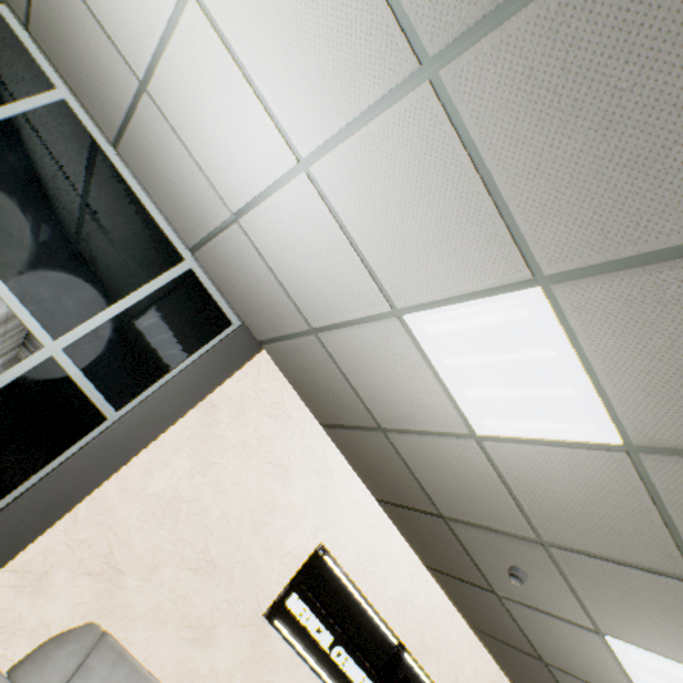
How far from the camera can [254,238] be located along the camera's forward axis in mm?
3474

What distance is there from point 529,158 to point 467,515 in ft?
9.97

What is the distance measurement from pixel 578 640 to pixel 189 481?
3453 millimetres

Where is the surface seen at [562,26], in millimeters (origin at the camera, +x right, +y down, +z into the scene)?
(701, -997, 1438)

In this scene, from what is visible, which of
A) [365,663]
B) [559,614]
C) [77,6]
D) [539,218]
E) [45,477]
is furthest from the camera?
[365,663]

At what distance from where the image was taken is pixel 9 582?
3511 millimetres

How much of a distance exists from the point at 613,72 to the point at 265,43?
5.26 feet

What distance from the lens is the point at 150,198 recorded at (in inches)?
166

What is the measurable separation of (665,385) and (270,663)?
4009mm

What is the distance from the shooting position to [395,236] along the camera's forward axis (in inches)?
99.4

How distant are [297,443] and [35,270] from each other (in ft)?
8.35

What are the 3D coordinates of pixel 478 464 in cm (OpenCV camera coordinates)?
(96, 84, 339)

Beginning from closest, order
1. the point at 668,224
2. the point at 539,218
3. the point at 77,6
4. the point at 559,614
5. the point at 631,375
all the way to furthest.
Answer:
1. the point at 668,224
2. the point at 539,218
3. the point at 631,375
4. the point at 77,6
5. the point at 559,614

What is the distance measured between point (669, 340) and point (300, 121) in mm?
1982

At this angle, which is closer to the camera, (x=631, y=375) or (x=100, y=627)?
(x=631, y=375)

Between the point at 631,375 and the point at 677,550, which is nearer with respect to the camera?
the point at 631,375

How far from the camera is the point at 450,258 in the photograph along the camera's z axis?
7.75 ft

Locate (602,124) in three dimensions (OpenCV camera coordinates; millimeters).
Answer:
(878, -729, 1536)

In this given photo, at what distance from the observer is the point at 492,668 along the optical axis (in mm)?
5834

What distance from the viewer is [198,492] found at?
420cm

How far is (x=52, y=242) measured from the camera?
3.85 metres

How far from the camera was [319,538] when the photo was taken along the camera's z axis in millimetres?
4762
